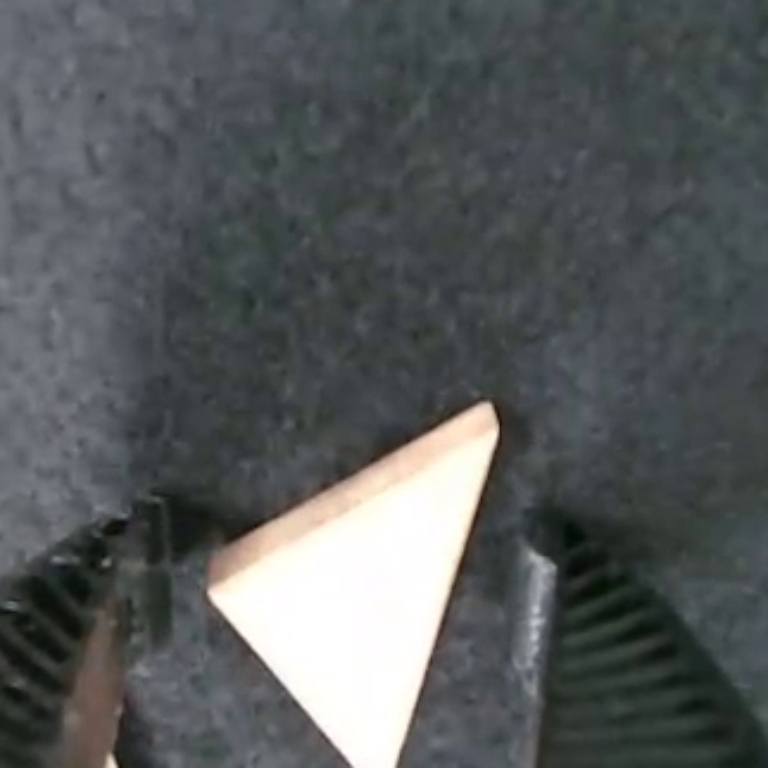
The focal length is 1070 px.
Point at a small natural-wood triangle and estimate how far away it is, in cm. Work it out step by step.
Pixel: (367, 586)
Edge pixels: (239, 539), (445, 604)
Apparent size = sqrt((445 - 239)**2 + (604 - 539)**2) = 216 px
True size ~ 2.4 cm
Distance from the camera = focal length * true size / apparent size = 1070 * 2.4 / 216 = 11.9 cm
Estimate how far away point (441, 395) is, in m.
0.107
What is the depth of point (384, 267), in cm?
10.1
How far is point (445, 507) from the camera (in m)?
0.110
